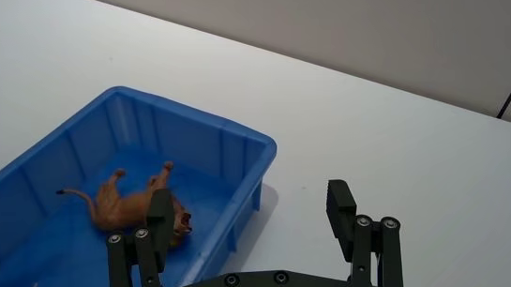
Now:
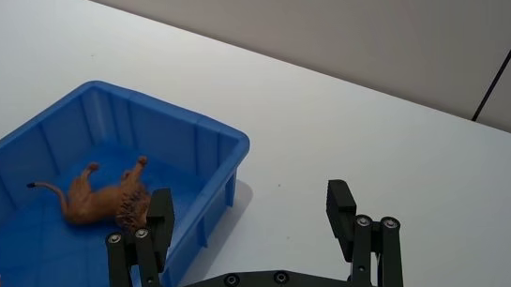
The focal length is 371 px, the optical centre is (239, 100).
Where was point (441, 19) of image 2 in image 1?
[465, 16]
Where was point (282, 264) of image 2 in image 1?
[312, 268]
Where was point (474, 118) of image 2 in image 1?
[500, 116]
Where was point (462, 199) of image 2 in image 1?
[492, 200]
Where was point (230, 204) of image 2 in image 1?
[256, 209]
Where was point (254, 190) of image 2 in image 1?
[279, 194]
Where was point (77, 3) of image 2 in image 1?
[92, 6]
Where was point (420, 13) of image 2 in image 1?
[443, 10]
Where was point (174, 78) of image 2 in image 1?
[193, 80]
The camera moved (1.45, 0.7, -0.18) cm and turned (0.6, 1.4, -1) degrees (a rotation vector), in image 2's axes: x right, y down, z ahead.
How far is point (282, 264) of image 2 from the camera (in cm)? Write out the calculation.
Same point in image 1: (312, 268)
Lens distortion: small
Without the rotation = (312, 268) rotated by (-0.6, -1.4, 1) degrees = (300, 273)
Parallax in x = 300 - 282 = 18 px
Pixels from centre = 300 - 239 = 61 px
Depth = (focal length · move right - pixels from centre · move ahead) / parallax = (371 · 1.45 - 61 · (-0.18)) / 18 = (537.95 - (-10.98)) / 18 = 548.93 / 18 = 30.5 cm
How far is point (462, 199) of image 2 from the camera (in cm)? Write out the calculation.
Same point in image 1: (492, 200)
Lens distortion: small
Without the rotation = (492, 200) rotated by (-0.6, -1.4, 1) degrees = (478, 207)
Parallax in x = 478 - 462 = 16 px
Pixels from centre = 478 - 239 = 239 px
Depth = (focal length · move right - pixels from centre · move ahead) / parallax = (371 · 1.45 - 239 · (-0.18)) / 16 = (537.95 - (-43.02)) / 16 = 580.97 / 16 = 36.3 cm
